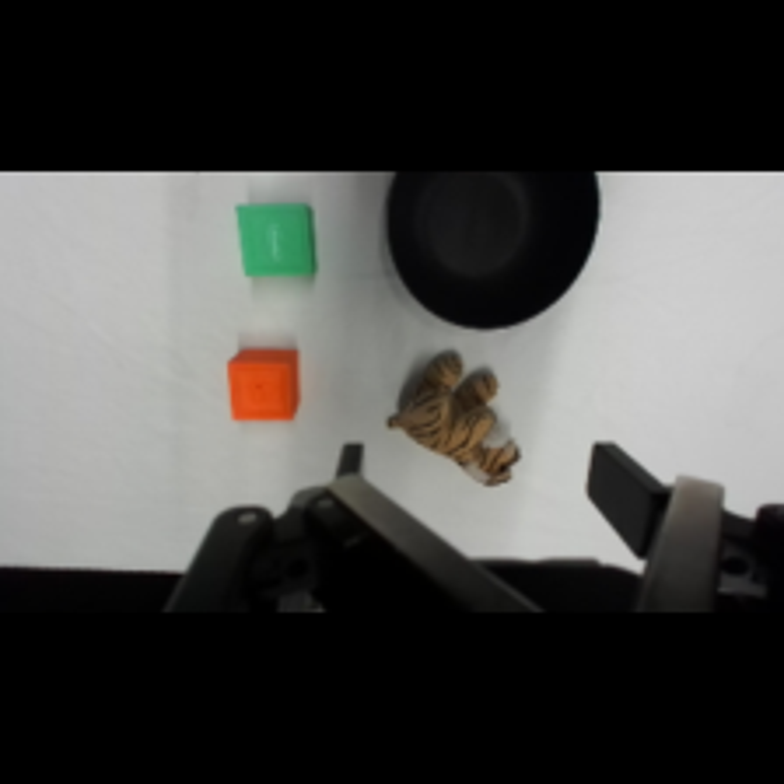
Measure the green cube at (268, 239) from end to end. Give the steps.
True size: about 5.6 cm
Endpoints: (243, 239), (313, 239)
Size in the image = 313 - 243 = 70 px
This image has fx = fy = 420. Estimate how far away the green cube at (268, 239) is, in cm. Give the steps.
Distance from the camera = focal length * true size / size in the image = 420 * 5.6 / 70 = 33.6 cm
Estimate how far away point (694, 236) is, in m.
0.423
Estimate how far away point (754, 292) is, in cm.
44.5
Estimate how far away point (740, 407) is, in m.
0.486
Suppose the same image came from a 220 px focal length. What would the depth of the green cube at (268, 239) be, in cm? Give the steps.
Distance from the camera = focal length * true size / size in the image = 220 * 5.6 / 70 = 17.6 cm
